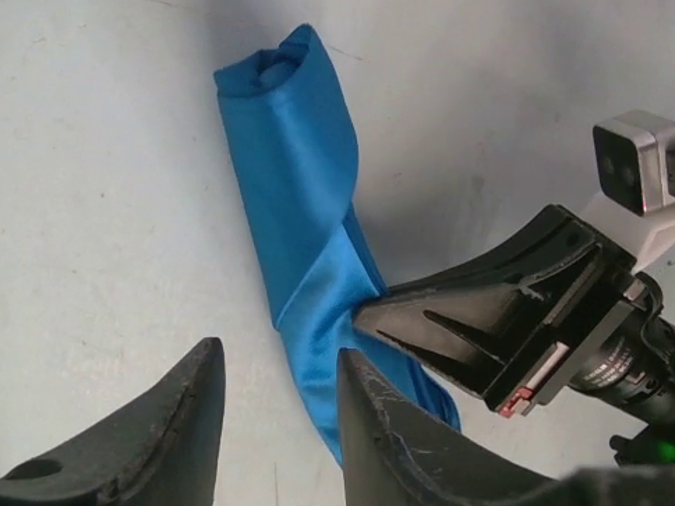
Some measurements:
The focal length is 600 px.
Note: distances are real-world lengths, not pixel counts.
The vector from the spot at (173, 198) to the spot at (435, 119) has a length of 157 mm.
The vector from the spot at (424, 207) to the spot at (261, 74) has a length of 140 mm.
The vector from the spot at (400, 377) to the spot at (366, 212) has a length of 94 mm.
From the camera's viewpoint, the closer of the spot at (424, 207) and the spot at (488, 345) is the spot at (488, 345).
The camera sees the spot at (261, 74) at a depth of 263 mm.
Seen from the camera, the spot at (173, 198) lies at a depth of 281 mm.
